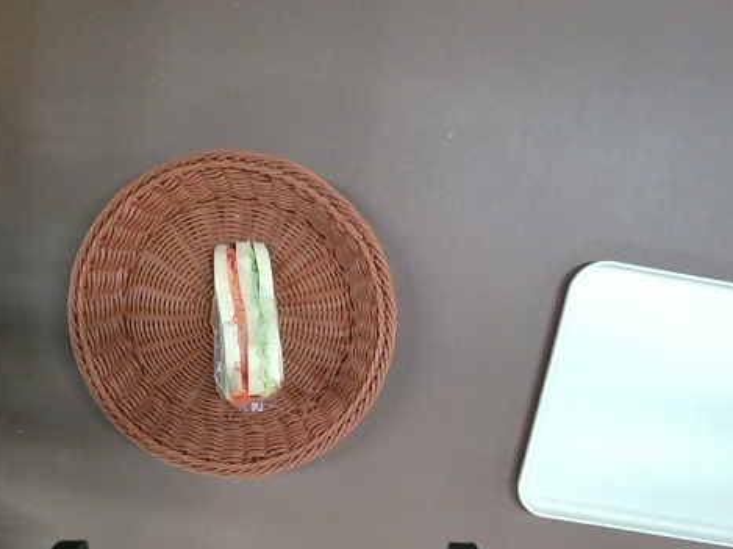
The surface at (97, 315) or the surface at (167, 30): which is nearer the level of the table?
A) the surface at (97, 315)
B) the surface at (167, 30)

B) the surface at (167, 30)

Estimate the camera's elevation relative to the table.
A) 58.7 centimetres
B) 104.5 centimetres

A) 58.7 centimetres

